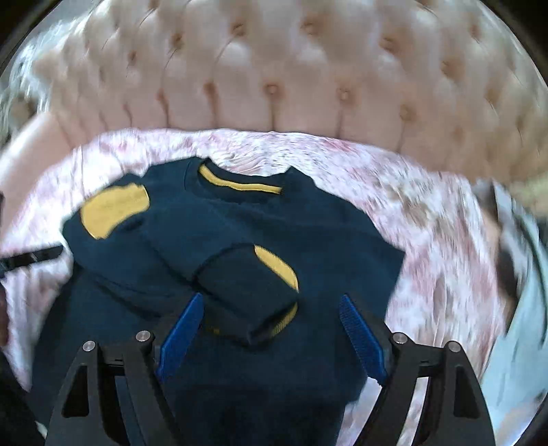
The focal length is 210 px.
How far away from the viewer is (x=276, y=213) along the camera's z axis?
0.189 meters

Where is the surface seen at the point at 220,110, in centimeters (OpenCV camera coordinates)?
(-10.5, -25.7, 36.9)

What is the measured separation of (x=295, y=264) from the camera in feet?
0.523

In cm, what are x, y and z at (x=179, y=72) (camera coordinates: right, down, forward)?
(-18.2, -32.4, 29.2)

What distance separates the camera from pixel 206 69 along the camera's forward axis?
291 mm

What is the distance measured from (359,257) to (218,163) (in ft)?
0.724

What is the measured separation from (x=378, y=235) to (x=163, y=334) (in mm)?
172

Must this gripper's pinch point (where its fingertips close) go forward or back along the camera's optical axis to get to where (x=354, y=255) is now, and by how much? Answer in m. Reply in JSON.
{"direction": "forward", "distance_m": 0.027}

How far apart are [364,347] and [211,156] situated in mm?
301

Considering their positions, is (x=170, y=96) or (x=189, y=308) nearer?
(x=189, y=308)

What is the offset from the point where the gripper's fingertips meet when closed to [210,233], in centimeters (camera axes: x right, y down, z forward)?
(-4.6, -3.9, 2.1)

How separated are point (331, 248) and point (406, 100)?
36.0cm

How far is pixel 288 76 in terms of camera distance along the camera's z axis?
29.1cm

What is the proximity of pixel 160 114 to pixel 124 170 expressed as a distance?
7.95 inches

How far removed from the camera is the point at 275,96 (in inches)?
12.91

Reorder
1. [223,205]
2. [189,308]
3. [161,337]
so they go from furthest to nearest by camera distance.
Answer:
1. [223,205]
2. [189,308]
3. [161,337]

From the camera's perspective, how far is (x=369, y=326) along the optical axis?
75 mm

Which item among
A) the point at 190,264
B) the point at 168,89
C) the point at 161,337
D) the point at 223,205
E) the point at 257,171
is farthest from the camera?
the point at 168,89

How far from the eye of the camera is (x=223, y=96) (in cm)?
34.0

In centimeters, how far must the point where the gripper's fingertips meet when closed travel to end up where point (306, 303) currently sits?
2.8

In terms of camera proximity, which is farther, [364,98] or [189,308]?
[364,98]

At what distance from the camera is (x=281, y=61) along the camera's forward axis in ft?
0.881

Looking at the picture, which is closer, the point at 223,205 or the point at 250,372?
the point at 250,372

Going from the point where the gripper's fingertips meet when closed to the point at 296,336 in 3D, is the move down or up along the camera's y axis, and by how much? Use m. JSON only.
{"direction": "down", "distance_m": 0.025}

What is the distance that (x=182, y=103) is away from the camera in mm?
357

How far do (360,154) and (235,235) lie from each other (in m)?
0.276

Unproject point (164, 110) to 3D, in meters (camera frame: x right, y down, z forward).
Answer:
(-0.242, -0.285, 0.371)
